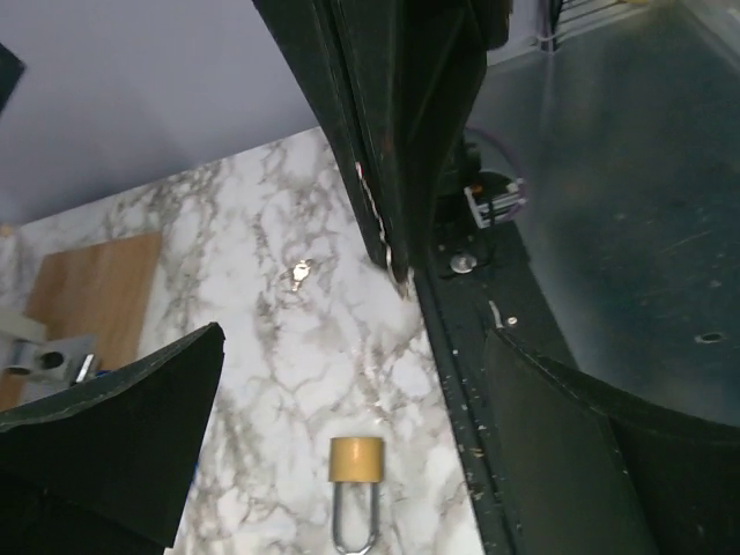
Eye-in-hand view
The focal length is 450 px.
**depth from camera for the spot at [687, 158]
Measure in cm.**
Its depth is about 57 cm.

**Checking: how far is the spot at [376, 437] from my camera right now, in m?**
I'd estimate 0.49 m.

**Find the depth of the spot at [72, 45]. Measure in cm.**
It's about 63 cm away.

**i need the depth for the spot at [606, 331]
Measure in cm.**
Around 49 cm.

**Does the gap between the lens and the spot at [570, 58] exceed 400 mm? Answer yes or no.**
Yes.

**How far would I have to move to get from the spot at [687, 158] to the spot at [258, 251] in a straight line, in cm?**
Estimated: 59 cm.

